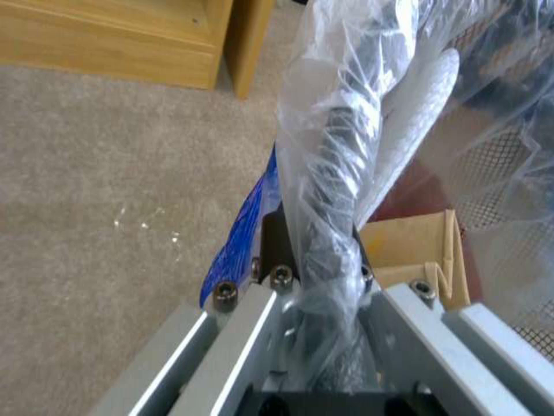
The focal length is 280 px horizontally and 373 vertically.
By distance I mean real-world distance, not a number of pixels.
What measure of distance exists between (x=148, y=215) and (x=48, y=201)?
0.140 metres

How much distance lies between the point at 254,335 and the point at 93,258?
16.86 inches

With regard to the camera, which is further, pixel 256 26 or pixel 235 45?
pixel 235 45

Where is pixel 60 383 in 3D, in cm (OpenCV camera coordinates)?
(-25.9, 15.9, 33.6)

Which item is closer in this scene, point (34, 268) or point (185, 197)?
point (34, 268)

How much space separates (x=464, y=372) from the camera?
63 millimetres

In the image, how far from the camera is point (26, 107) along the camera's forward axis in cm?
47.9

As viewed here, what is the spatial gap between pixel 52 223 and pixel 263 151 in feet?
1.304

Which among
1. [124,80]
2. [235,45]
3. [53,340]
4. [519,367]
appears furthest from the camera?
[235,45]

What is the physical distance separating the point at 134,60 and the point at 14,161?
0.252 metres

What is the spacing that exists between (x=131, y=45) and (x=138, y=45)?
12 millimetres

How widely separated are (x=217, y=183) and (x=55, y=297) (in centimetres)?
28.6

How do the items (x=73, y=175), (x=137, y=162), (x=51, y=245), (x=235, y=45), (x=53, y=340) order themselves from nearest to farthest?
(x=53, y=340), (x=51, y=245), (x=73, y=175), (x=137, y=162), (x=235, y=45)

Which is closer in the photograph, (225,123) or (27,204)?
(27,204)

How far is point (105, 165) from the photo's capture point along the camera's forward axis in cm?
48.7

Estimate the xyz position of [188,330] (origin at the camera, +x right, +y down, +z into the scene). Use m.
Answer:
(-0.025, 0.026, 0.079)

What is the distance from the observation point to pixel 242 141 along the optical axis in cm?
63.7

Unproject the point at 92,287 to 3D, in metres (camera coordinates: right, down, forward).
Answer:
(-0.259, 0.084, 0.395)

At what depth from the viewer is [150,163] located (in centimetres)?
52.3

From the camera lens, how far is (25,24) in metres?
0.484

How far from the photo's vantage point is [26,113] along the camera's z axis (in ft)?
1.557

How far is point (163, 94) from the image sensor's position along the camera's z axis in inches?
24.14

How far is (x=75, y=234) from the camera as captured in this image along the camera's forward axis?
0.418m
